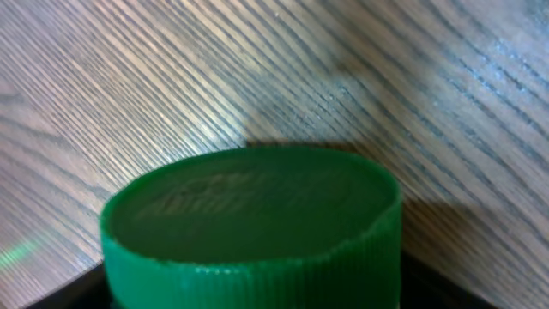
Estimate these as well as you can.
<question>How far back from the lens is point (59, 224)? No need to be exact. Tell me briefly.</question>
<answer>Point (59, 224) is at a depth of 162 mm.</answer>
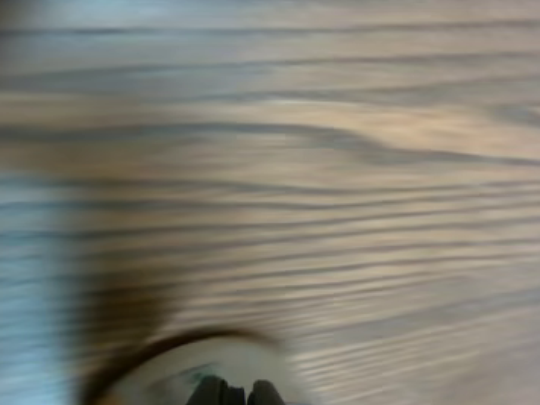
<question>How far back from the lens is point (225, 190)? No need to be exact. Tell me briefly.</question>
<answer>Point (225, 190) is at a depth of 110 mm.</answer>
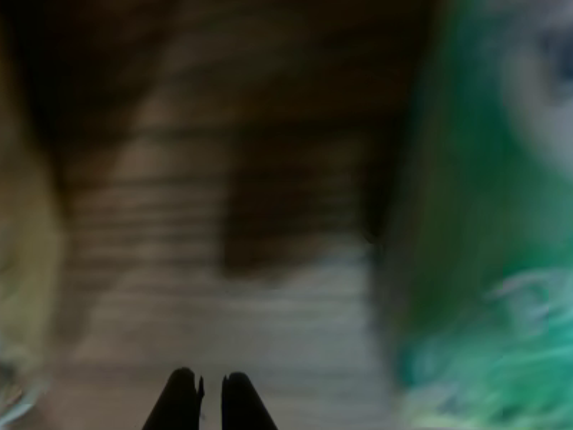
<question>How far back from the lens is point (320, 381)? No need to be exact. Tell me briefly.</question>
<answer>Point (320, 381) is at a depth of 121 mm.</answer>
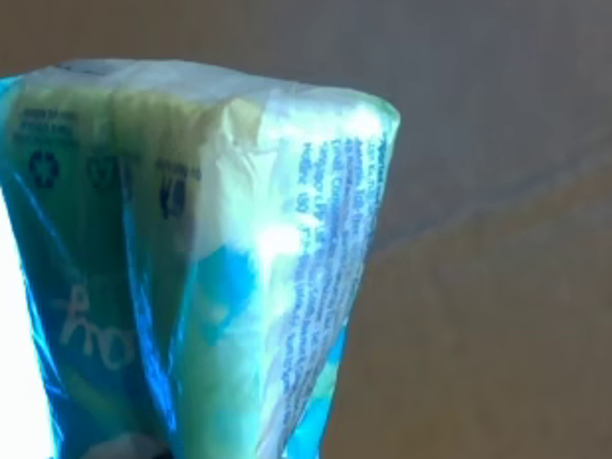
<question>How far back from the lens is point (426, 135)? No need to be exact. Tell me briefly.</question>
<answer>Point (426, 135) is at a depth of 211 mm.</answer>
